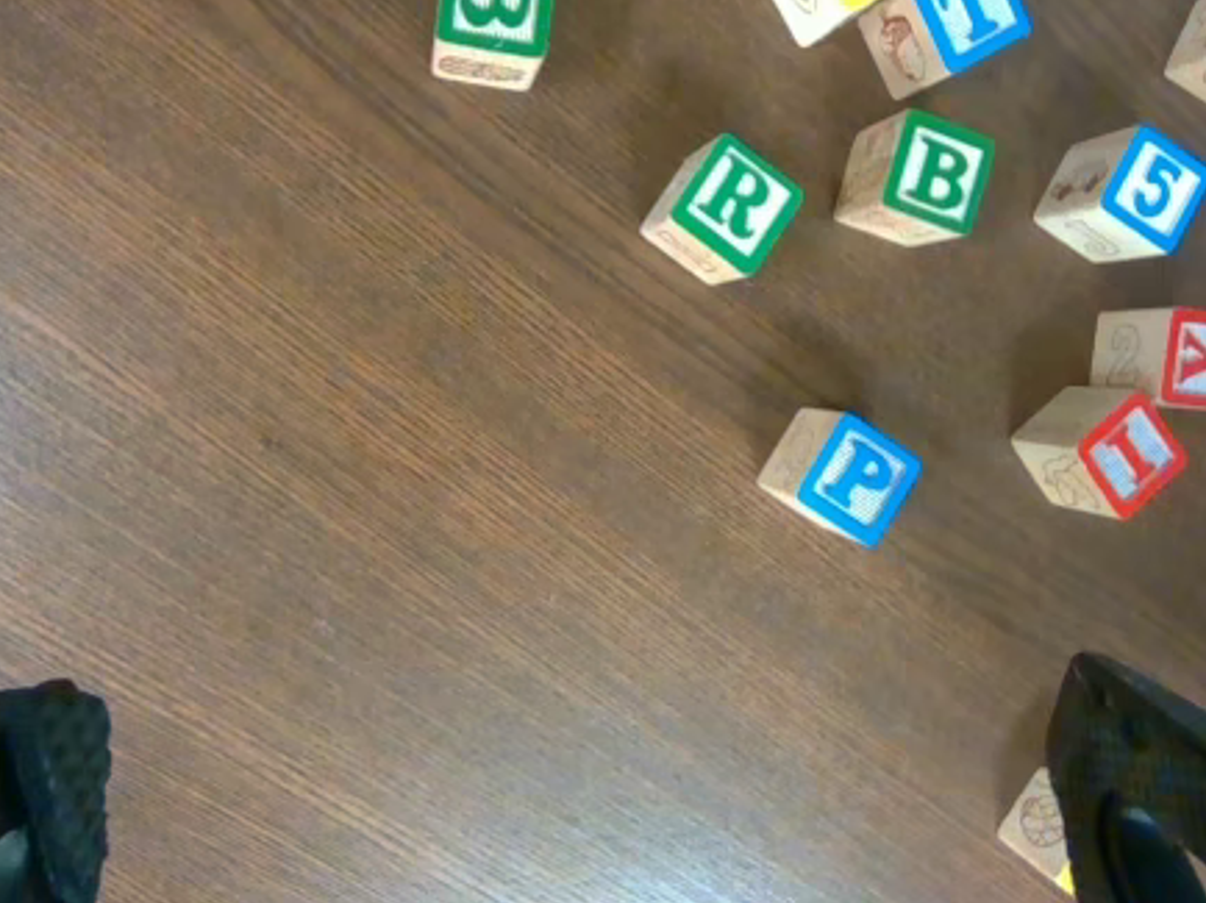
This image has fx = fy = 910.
How far back from the lens is the green block at (737,206)?
[A] 37.6 centimeters [B] 25.5 centimeters
[B]
Looking at the green block at (737,206), how wide is it?
[A] 2.9 centimeters [B] 0.8 centimeters [C] 1.6 centimeters
[A]
